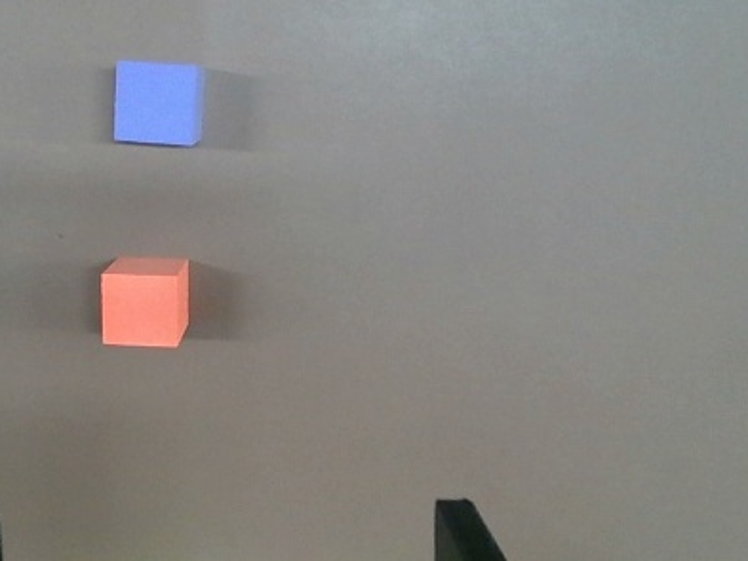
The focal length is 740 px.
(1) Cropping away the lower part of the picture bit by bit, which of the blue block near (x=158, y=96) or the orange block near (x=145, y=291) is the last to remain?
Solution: the blue block
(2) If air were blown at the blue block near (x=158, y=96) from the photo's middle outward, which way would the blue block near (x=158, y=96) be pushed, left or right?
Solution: left
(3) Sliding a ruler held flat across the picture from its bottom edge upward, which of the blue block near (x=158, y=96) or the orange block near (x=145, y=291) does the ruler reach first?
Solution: the orange block
